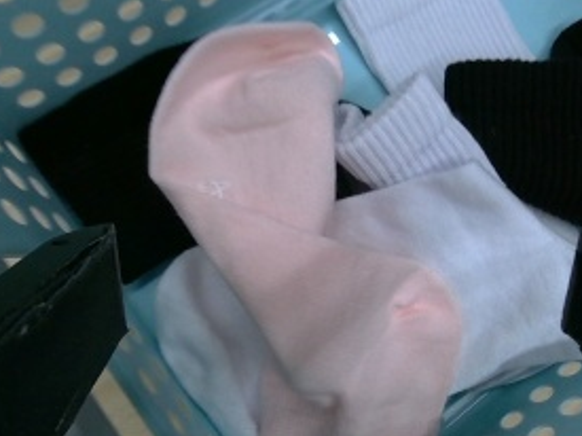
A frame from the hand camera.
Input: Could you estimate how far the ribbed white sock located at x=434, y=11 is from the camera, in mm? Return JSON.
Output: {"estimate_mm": 201}
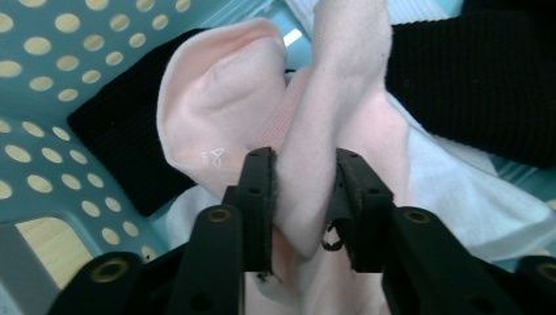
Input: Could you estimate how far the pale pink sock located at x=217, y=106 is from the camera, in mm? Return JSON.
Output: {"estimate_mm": 123}
